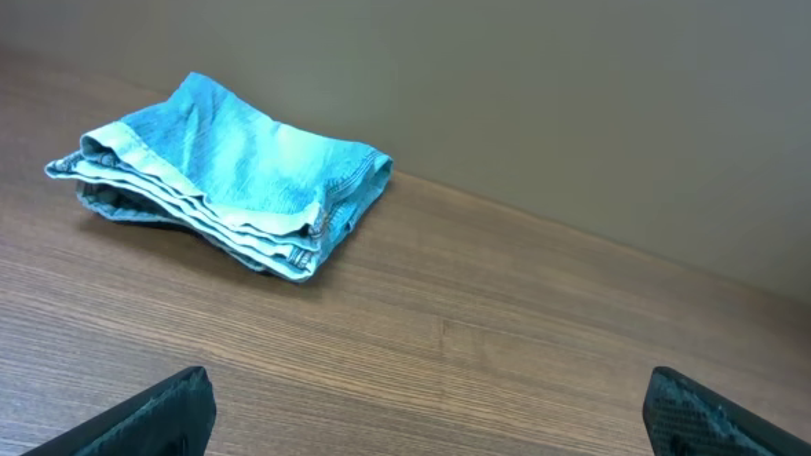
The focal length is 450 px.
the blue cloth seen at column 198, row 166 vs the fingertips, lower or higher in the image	higher
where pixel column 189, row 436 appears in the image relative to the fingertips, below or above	below
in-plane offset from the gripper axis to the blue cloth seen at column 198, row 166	20.9 cm left, 4.9 cm down
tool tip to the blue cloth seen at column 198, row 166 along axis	30.8 cm
